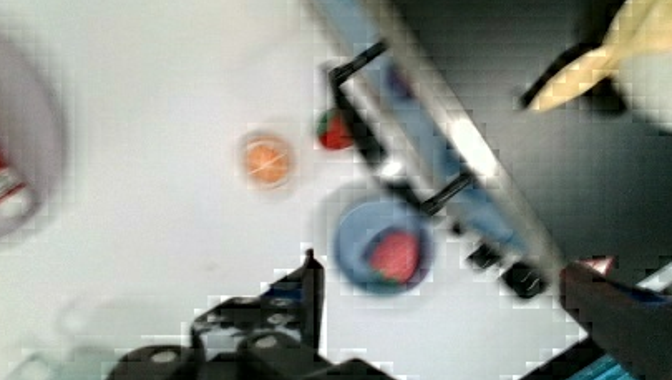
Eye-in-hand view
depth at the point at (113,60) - 51.6 cm
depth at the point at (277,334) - 10.5 cm
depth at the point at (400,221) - 51.2 cm
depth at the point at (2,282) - 51.4 cm
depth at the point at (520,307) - 51.9 cm
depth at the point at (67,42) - 51.6 cm
